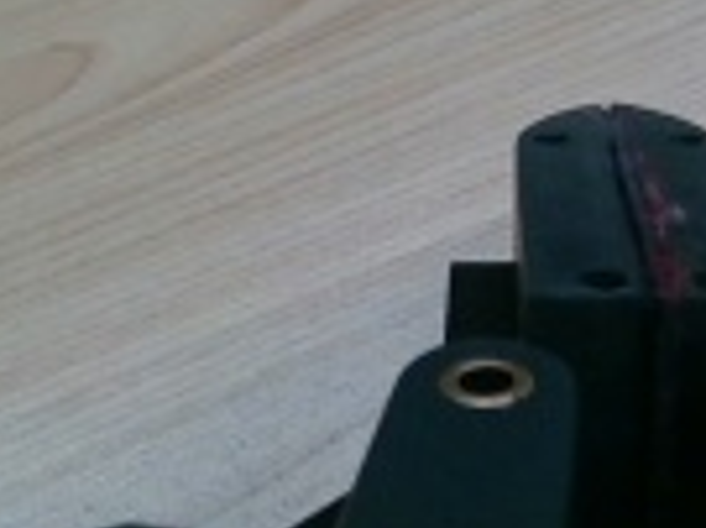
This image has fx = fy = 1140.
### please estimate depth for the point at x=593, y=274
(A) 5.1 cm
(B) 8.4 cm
(B) 8.4 cm

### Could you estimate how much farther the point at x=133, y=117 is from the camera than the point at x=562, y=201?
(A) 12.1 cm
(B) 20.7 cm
(A) 12.1 cm

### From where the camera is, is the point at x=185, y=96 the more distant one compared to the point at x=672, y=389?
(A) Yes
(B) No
(A) Yes

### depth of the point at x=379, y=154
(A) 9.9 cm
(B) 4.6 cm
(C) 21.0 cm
(C) 21.0 cm

